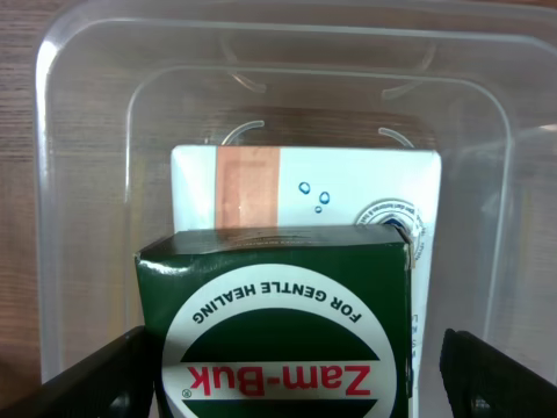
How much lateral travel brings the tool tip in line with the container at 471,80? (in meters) right: 0.076 meters
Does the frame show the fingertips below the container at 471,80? yes
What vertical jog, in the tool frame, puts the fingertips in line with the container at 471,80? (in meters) up: 0.052 meters
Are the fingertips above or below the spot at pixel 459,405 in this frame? above
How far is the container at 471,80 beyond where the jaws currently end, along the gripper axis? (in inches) 4.5 inches
